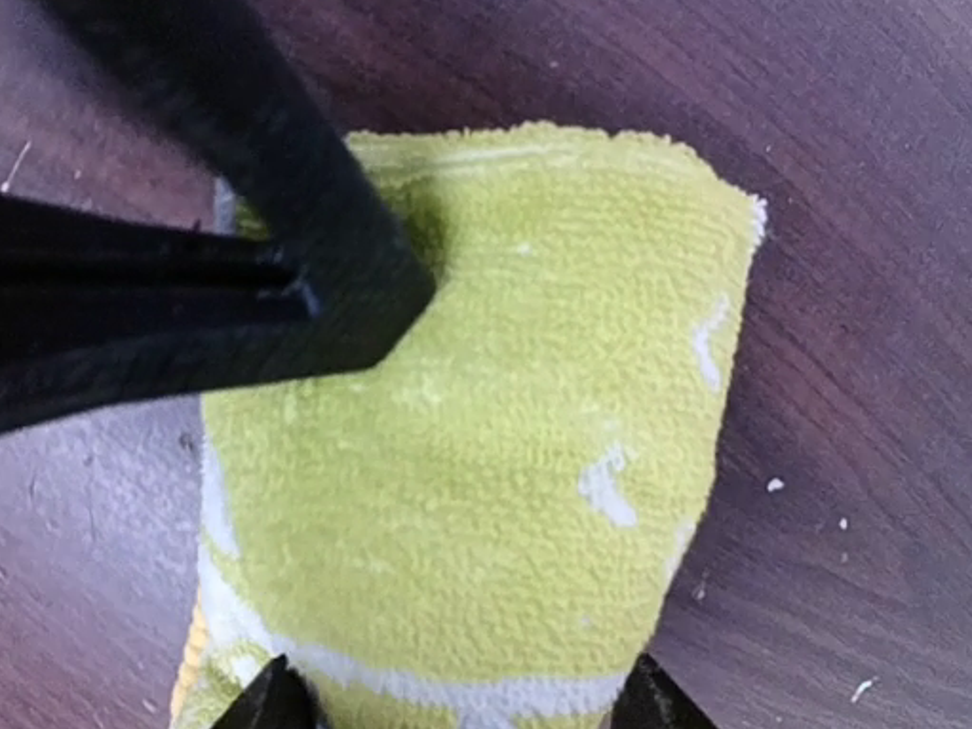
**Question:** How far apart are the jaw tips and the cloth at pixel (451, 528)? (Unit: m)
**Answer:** 0.039

